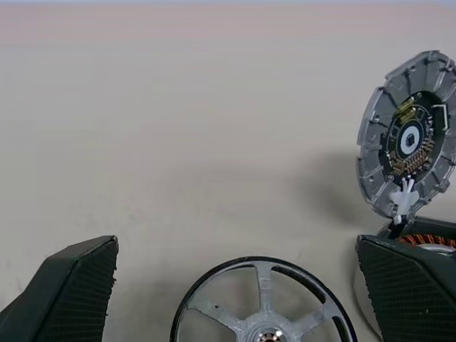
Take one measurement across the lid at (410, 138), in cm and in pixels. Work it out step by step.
True size ≈ 8.8 cm
Edges: (378, 212), (447, 57)
Apparent size = √((447 − 378)² + (212 − 57)²) = 170 px
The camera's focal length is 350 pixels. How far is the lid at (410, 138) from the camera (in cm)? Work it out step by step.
Distance = focal length × true size / apparent size = 350 × 8.8 / 170 = 18.1 cm
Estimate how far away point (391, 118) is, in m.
0.178
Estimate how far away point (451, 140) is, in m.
0.204
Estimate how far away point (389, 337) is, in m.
0.087
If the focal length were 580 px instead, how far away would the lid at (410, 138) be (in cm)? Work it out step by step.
Distance = focal length × true size / apparent size = 580 × 8.8 / 170 = 30.0 cm
